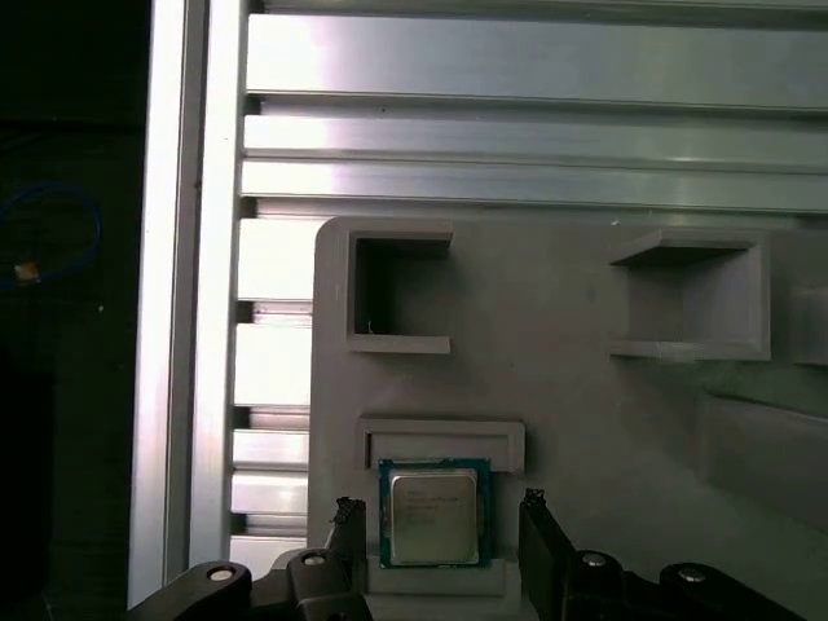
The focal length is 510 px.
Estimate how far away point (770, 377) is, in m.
0.187
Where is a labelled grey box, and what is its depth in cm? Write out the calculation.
Location: (696, 281)
Edge pixels: (626, 294), (769, 294)
Size in pixels = 769 − 626 = 143 px
Physical size ≈ 4.6 cm
Depth = focal length × physical size / size in pixels = 510 × 4.6 / 143 = 16.4 cm
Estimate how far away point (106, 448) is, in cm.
104.9
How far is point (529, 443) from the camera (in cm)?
18.6
